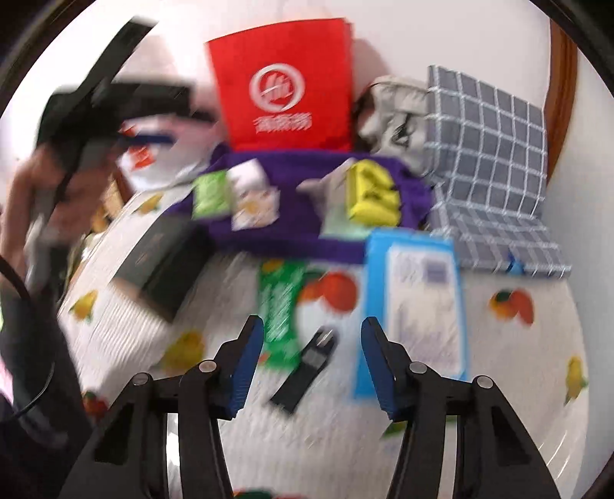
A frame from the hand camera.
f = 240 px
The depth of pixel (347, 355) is 20.8 cm.
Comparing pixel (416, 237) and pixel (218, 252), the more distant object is pixel (218, 252).
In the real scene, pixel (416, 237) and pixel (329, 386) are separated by 16.1 cm, point to point.
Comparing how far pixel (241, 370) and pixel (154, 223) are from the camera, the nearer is pixel (241, 370).
